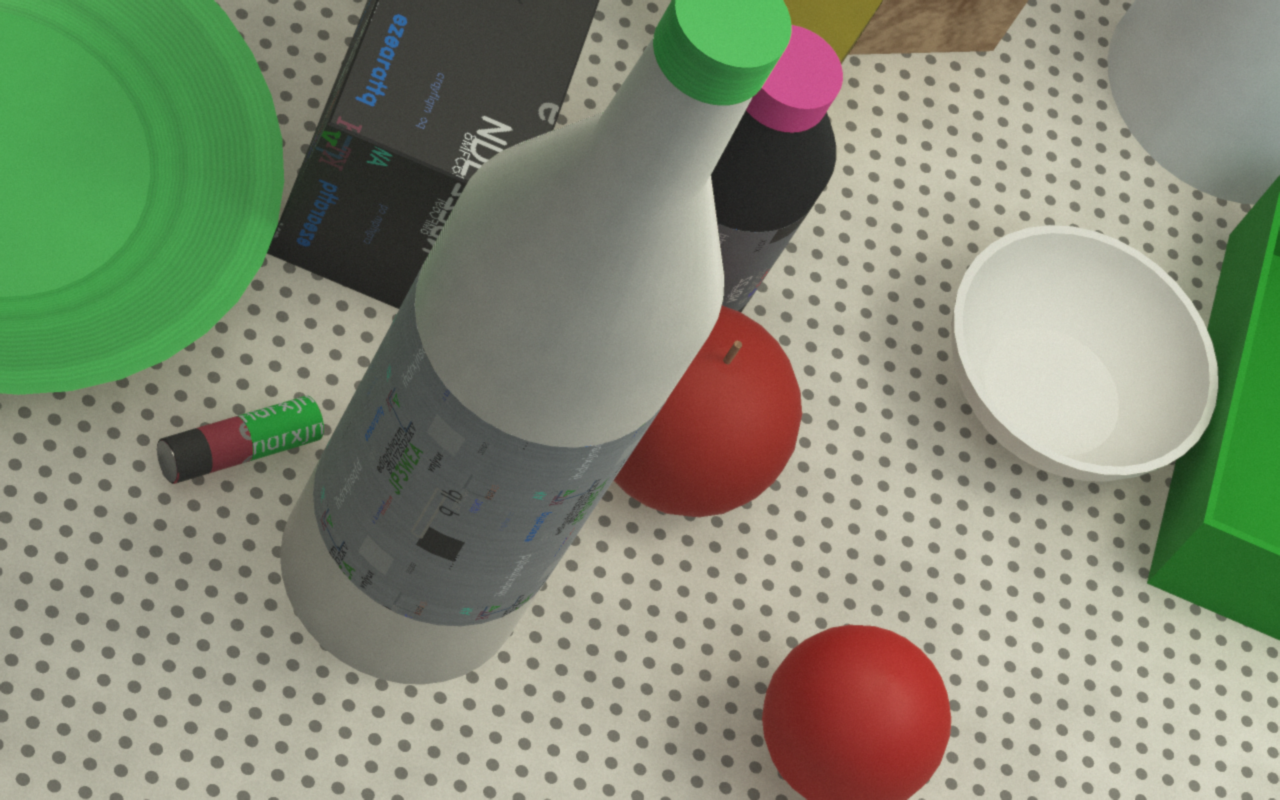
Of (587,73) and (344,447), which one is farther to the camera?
(587,73)

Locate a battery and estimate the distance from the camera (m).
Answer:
[240, 439], 1.231 m

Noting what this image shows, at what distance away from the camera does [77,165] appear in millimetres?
1272

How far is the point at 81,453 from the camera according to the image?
4.028 ft

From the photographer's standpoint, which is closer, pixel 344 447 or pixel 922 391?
pixel 344 447

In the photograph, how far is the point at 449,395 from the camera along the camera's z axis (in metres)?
1.101

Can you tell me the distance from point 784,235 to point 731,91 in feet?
0.882

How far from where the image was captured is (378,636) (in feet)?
3.945

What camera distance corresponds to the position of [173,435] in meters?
1.227

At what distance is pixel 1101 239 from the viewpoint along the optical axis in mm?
1351

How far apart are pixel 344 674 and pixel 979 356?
254 mm

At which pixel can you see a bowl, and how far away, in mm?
(1082, 354), 1362 mm

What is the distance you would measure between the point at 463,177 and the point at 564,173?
0.180 m

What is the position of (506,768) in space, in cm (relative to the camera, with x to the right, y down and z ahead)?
(-4.0, 11.0, 122.2)

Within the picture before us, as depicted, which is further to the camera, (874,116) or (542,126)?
(874,116)

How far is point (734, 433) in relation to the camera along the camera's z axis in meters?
1.239

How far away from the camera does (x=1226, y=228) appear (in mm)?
1414

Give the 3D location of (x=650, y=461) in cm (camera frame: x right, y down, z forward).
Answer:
(0.3, 1.9, 124.2)

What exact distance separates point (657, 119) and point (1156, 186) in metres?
0.435
